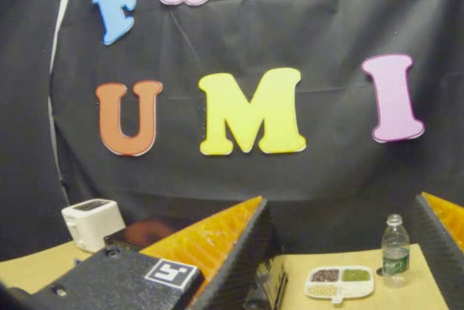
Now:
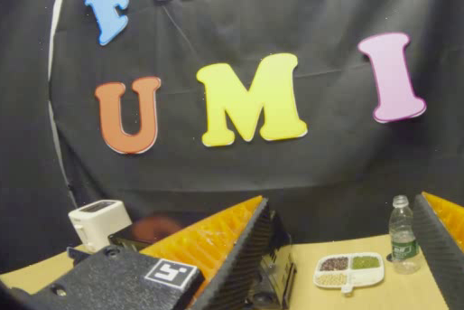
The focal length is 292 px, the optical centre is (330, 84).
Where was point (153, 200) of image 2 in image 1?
[148, 203]
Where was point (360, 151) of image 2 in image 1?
[357, 168]
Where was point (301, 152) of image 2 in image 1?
[297, 166]
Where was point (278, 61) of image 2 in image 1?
[281, 75]
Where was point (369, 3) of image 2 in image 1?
[376, 22]
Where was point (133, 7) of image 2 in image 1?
[139, 9]
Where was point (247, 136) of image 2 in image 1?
[246, 147]
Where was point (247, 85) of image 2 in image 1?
[249, 97]
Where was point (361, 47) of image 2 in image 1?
[365, 66]
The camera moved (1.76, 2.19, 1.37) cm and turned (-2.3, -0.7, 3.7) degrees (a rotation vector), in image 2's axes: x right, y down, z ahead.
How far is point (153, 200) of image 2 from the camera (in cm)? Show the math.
In image 1: (148, 203)
Lens distortion: too large to triangulate
Depth by eye ≈ 79.7 cm
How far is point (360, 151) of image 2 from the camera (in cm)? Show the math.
In image 1: (357, 168)
Lens distortion: too large to triangulate
Depth by eye ≈ 86.1 cm
